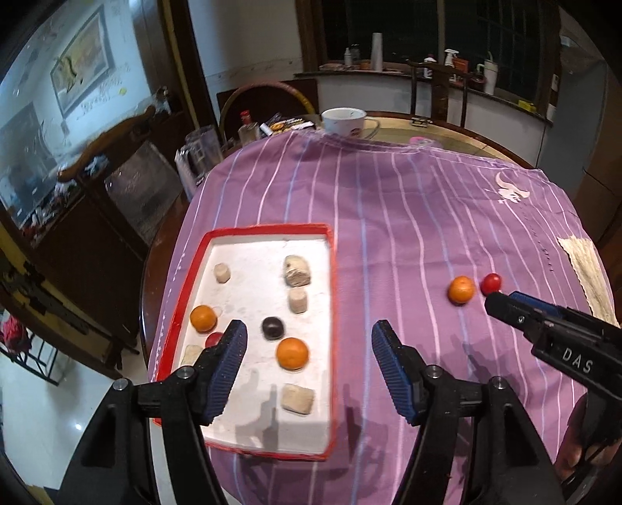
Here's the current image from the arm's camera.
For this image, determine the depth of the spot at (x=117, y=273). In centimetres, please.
90.4
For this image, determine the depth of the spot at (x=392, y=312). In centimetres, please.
27.7
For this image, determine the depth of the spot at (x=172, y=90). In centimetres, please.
102.9
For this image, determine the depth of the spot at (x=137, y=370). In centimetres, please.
94.7
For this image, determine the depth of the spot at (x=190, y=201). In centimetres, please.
44.5
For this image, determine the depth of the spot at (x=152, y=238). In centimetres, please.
63.4
